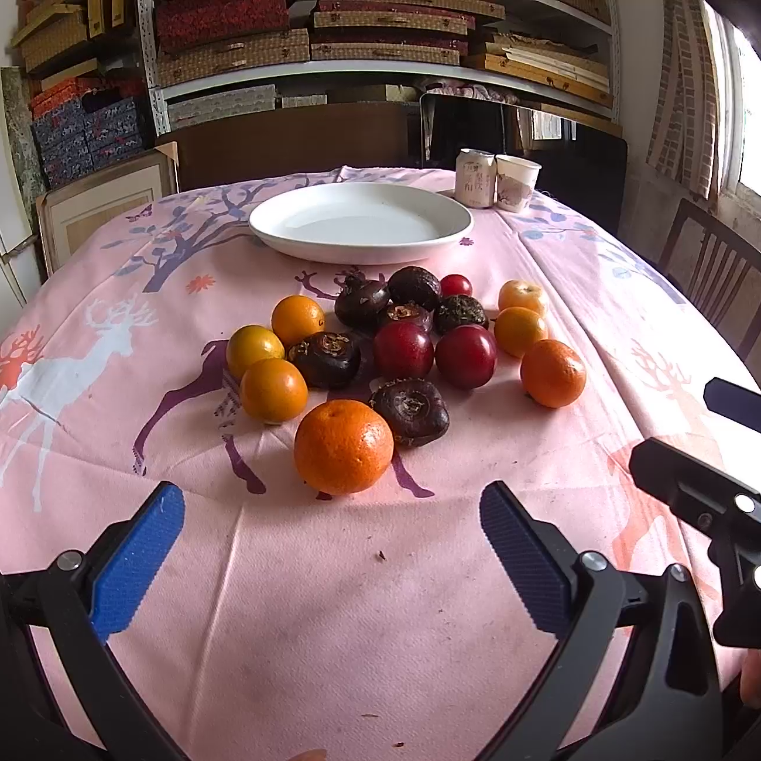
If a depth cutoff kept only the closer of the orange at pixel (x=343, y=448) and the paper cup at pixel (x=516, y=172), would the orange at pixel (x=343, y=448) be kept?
yes
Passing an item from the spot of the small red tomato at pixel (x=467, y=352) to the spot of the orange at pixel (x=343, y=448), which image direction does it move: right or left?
left
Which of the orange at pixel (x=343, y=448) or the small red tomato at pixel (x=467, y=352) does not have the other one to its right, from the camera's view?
the small red tomato
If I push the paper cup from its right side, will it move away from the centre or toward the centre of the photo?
toward the centre
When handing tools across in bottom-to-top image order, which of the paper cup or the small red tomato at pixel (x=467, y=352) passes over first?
the small red tomato
